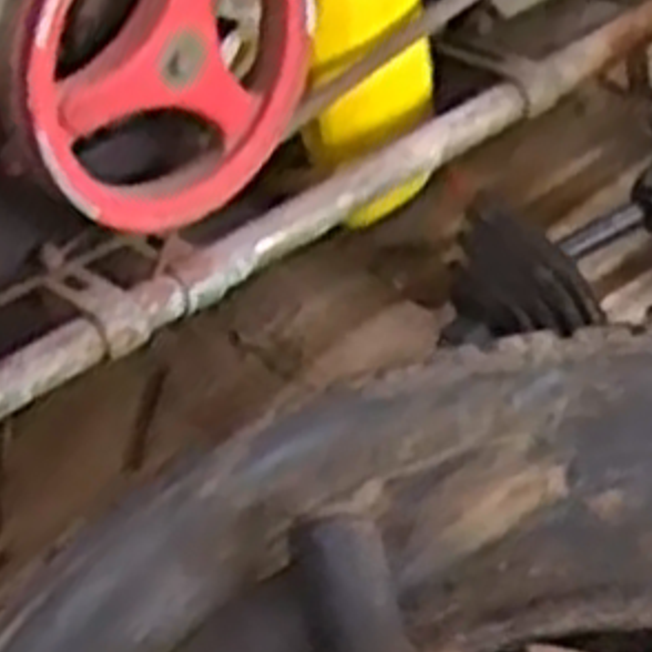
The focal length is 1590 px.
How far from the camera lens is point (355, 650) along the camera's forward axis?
630 millimetres

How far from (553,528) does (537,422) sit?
0.05m

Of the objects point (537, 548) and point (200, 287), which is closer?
point (537, 548)

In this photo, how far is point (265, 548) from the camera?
69.5 centimetres

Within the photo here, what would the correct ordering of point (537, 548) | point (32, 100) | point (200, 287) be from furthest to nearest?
point (200, 287), point (32, 100), point (537, 548)

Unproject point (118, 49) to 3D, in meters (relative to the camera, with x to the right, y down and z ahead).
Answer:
(-0.108, -0.142, 0.852)

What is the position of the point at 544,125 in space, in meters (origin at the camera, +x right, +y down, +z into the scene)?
(0.161, -0.147, 1.192)

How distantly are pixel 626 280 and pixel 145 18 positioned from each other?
372mm

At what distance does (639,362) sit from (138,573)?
0.24 meters

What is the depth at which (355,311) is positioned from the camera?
1.03 m

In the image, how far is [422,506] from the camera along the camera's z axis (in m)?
0.70

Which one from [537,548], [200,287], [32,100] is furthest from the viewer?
[200,287]

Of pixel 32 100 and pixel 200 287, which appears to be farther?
pixel 200 287

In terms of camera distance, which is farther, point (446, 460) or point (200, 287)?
point (200, 287)

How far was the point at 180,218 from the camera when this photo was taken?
90.3 centimetres

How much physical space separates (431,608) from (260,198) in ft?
1.20

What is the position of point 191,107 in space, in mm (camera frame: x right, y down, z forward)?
(-72, -116, 872)

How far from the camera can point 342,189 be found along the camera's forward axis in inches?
37.63

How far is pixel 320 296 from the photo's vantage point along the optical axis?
1.03 metres

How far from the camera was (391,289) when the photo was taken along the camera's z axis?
1.05 metres

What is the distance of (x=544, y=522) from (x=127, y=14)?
359 millimetres

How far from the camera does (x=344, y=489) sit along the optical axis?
2.325 ft

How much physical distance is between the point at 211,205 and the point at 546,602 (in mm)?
341
